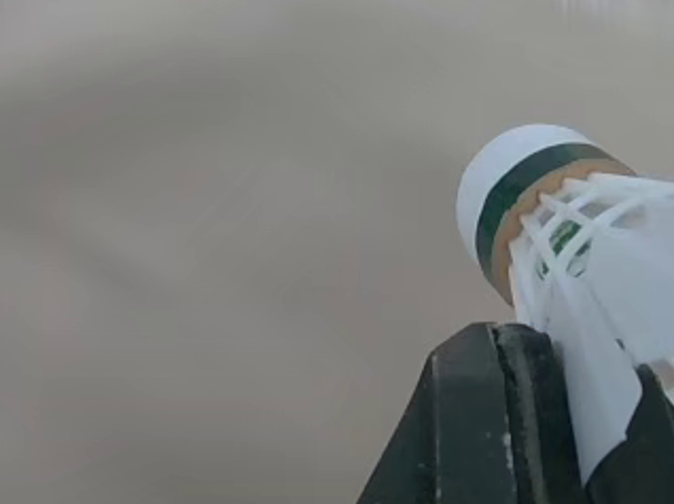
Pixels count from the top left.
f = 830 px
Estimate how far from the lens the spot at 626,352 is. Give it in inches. Approximately 2.9 inches.
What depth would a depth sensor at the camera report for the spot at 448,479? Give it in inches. Approximately 2.5 inches.
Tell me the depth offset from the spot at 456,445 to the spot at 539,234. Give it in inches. Approximately 1.4 inches.
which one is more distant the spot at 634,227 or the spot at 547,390 The spot at 634,227.
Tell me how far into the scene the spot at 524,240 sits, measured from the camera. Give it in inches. Approximately 4.1 inches.
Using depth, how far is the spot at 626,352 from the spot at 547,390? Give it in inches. Approximately 0.4 inches.
